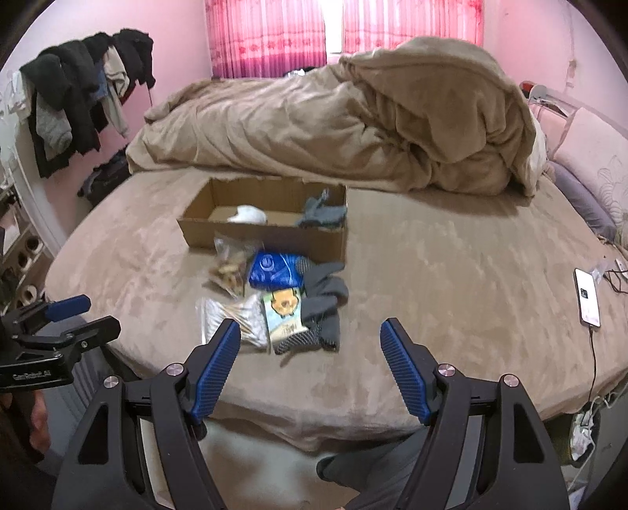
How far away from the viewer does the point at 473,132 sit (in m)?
0.34

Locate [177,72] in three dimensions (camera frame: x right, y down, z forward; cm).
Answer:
(-135.3, -189.1, 164.5)

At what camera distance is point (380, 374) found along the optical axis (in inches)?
9.83

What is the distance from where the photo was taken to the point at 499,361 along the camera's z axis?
0.23 metres

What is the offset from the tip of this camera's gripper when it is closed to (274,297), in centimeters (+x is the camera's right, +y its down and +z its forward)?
(-4.5, 1.4, 16.5)

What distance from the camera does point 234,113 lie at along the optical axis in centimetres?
52.6

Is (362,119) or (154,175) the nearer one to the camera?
(362,119)

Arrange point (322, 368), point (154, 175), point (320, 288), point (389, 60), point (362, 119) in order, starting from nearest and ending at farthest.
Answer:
point (322, 368)
point (320, 288)
point (389, 60)
point (362, 119)
point (154, 175)

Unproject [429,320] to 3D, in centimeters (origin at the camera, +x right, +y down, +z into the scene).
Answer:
(15.8, 8.3, 28.4)

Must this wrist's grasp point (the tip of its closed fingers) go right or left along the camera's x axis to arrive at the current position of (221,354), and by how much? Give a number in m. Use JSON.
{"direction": "left", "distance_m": 0.038}

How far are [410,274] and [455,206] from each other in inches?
10.54

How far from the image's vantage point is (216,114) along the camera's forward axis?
540 millimetres

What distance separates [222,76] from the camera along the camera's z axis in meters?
2.17

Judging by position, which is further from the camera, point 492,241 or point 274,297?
point 492,241

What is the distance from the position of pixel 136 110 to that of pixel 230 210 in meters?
1.86

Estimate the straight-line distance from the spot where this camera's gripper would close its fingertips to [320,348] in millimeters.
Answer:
161

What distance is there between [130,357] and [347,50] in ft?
9.66

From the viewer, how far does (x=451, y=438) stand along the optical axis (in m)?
0.04

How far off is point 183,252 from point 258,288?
0.541 feet

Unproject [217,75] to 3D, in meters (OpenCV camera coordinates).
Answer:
(-1.131, -2.223, 2.170)

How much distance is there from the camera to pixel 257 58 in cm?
201.3

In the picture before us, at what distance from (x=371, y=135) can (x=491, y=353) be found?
463mm

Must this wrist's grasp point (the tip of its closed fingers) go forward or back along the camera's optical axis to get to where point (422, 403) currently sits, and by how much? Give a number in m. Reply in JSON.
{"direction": "back", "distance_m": 0.066}

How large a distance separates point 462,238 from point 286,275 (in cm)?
33.4

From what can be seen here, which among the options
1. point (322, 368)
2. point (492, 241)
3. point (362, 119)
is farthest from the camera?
point (362, 119)

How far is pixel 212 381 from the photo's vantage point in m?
0.08

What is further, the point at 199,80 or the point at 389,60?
the point at 199,80
